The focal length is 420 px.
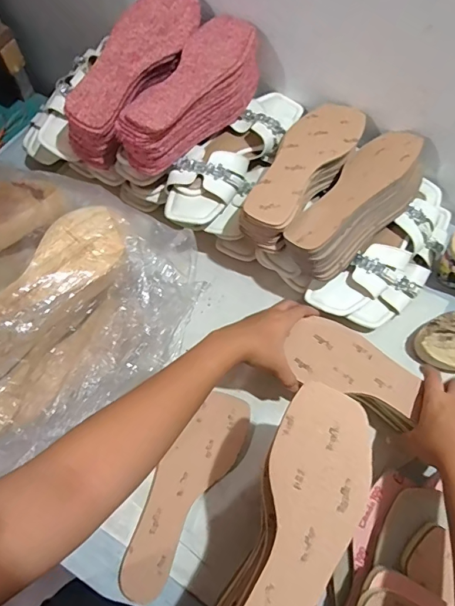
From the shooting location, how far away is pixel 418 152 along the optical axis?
1.827ft

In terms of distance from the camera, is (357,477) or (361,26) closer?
(357,477)

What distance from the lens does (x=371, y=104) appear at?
2.014 feet

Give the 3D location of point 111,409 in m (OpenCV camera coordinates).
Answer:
(-0.100, 0.092, 0.366)

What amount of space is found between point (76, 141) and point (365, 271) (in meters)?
0.434

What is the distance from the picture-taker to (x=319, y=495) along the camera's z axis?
0.349 meters

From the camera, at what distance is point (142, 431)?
36.7cm

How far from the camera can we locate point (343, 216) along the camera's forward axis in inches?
20.50

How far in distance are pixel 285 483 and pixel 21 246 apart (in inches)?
13.21

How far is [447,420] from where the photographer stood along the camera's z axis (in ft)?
1.413

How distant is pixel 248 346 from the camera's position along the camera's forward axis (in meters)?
0.442

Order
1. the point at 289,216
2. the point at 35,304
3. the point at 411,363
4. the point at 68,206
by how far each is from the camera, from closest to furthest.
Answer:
the point at 35,304 → the point at 68,206 → the point at 289,216 → the point at 411,363

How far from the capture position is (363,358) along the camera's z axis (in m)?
0.507

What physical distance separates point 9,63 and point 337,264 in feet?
2.553

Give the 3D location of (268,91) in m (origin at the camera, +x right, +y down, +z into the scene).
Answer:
(0.065, -0.335, 0.670)

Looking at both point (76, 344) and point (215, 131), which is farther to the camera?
point (215, 131)

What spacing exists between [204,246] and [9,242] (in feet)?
0.977

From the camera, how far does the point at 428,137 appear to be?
0.600 metres

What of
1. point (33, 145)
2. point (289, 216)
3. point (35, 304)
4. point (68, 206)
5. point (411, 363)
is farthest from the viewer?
point (33, 145)

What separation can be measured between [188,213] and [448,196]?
0.407m

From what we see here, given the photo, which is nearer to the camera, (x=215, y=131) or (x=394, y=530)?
(x=394, y=530)

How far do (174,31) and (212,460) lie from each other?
57.7 cm

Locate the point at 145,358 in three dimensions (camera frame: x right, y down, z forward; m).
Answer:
(-0.093, 0.063, 0.483)
